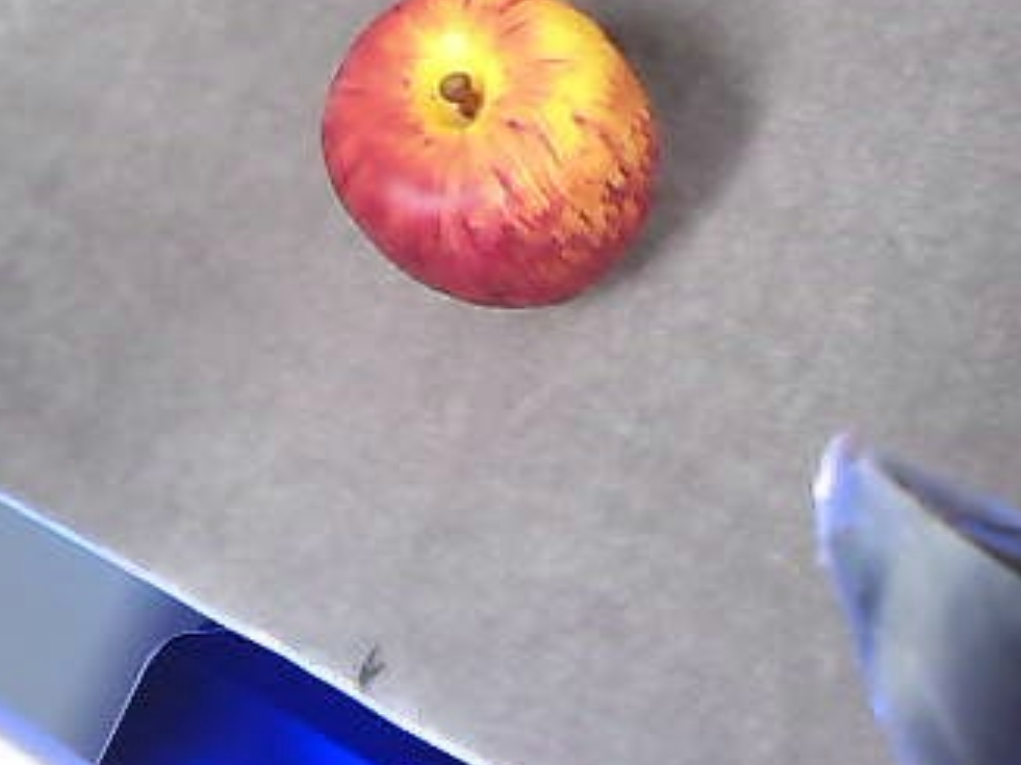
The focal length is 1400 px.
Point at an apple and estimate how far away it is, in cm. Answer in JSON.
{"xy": [488, 117], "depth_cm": 29.6}
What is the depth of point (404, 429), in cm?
35.1
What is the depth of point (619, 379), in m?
0.334
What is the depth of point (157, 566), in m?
0.364
